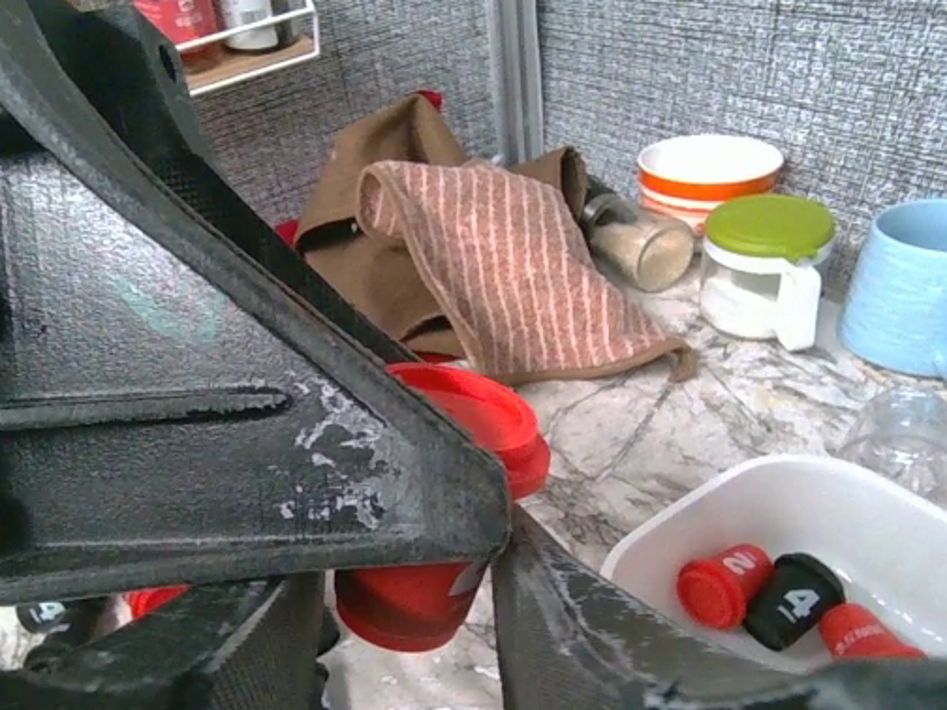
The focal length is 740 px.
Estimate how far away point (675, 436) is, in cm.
48.4
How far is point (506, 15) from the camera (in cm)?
77.0
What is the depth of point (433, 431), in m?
0.10
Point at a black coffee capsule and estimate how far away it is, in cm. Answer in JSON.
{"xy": [801, 590], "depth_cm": 34.6}
